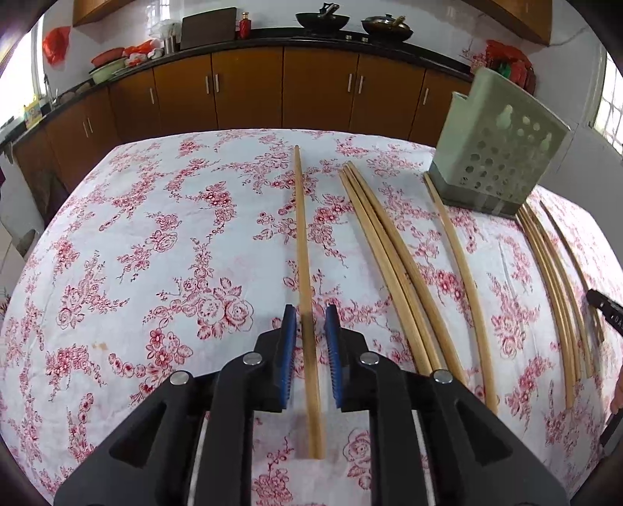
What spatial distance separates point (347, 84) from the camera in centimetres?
100.5

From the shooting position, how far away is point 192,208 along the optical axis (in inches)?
7.05

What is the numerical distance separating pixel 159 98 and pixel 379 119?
127.3cm

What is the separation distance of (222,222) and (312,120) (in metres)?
1.23

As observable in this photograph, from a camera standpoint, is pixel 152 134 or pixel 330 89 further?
pixel 152 134

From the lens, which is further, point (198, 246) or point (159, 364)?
point (198, 246)

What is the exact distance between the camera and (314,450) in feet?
0.27

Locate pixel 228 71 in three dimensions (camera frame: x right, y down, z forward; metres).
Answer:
(-0.419, -0.930, 0.913)

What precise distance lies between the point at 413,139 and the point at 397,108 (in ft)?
0.76

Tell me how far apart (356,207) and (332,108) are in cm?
119.0

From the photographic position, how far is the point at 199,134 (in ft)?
0.89

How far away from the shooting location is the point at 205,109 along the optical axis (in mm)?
1074

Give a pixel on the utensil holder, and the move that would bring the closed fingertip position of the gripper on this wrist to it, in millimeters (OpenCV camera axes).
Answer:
(498, 148), offset (169, -129, 19)

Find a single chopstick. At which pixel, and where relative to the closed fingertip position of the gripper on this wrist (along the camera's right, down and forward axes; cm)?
(306,272), offset (-0.3, -2.3, 1.7)

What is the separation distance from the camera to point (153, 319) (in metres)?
0.12

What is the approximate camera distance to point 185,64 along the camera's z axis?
0.84 metres

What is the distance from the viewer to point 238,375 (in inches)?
2.69

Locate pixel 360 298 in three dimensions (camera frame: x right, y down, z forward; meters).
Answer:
(0.030, 0.027, 0.139)

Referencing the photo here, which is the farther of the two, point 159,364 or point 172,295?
point 172,295

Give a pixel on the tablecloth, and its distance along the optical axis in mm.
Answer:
(156, 253), 147 mm
